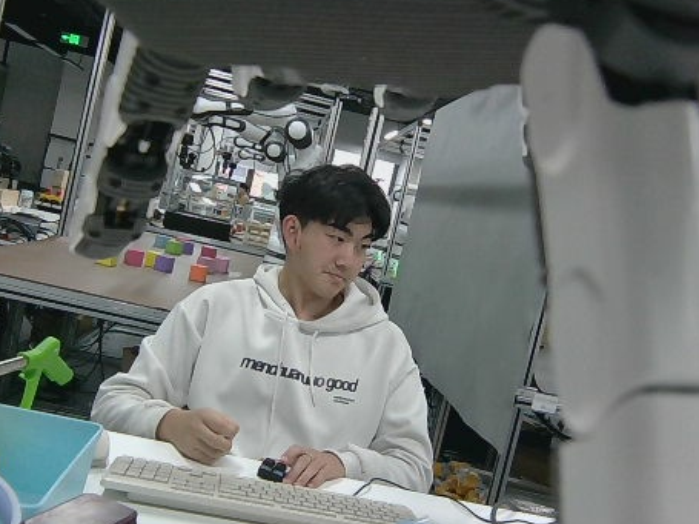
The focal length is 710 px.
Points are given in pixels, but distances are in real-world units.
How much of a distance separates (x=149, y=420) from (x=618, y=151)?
1.189 m

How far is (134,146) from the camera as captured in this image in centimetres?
15.8

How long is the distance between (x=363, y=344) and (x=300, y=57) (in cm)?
134.9

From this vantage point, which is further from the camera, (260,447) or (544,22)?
(260,447)

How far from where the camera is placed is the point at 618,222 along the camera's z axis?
72 millimetres

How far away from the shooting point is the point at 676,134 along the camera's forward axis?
0.231 ft

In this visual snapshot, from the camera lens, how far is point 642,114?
72 mm

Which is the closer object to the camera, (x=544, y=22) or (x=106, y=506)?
(x=544, y=22)

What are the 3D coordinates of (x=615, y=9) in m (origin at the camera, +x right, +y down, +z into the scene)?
(0.027, -0.025, 0.072)

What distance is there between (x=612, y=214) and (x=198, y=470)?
1014 mm

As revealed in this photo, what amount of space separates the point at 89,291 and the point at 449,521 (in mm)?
1446

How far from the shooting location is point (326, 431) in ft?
4.427

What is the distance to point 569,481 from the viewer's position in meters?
0.078

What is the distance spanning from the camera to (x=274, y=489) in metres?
1.008

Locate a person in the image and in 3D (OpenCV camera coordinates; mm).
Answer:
(301, 354), at (-93, 180, 1387)

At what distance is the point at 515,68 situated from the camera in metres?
0.096

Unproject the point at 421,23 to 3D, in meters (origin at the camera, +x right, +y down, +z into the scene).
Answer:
(0.009, -0.030, 0.089)

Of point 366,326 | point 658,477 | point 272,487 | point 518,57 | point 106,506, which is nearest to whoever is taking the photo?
point 658,477
